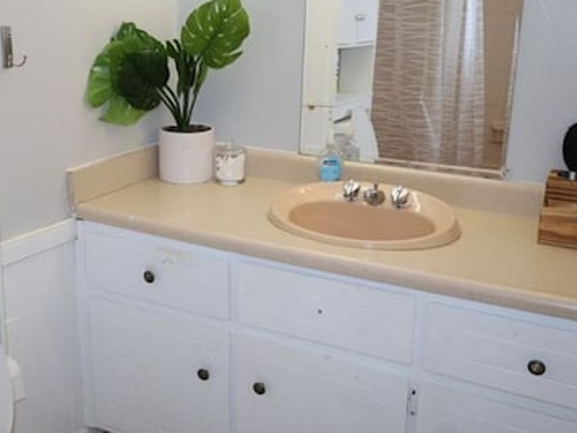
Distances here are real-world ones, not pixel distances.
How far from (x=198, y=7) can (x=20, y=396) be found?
1.22 m

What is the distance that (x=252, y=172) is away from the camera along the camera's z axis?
84.0 inches

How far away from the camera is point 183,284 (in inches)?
67.9

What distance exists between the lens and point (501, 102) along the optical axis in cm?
180

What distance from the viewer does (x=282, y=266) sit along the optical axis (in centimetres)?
160

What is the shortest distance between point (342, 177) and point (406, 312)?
592 millimetres

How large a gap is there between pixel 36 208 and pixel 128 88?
42cm

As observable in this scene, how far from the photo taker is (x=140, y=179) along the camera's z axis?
6.74ft

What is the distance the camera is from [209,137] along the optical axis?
2.03m

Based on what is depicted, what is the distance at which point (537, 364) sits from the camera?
1.42m

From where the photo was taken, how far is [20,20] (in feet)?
5.05

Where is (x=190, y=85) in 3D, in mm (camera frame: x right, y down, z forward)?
(-297, -397, 1978)

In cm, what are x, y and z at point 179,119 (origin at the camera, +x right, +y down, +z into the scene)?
(-33, -30, 200)

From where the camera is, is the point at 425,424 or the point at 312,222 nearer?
the point at 425,424

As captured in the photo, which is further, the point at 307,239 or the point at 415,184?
the point at 415,184

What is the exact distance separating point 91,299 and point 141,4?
0.89 metres

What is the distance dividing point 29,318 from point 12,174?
40 centimetres

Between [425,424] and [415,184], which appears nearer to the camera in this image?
[425,424]

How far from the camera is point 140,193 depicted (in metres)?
1.93

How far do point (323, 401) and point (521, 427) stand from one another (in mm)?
434

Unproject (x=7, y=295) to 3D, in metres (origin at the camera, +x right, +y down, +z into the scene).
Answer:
(-0.71, 0.20, 1.64)
